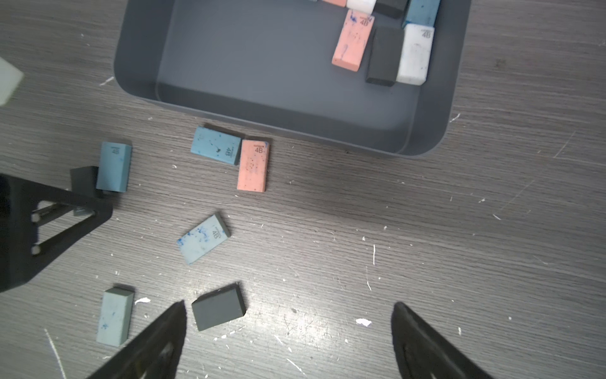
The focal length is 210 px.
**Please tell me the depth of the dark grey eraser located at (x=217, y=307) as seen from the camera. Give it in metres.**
0.191

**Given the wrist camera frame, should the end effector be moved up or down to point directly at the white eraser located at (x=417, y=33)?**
up

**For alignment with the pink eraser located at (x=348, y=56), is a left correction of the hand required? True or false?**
False

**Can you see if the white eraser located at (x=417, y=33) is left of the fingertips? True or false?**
False

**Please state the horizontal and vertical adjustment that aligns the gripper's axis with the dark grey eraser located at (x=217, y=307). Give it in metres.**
left 0.069, down 0.085

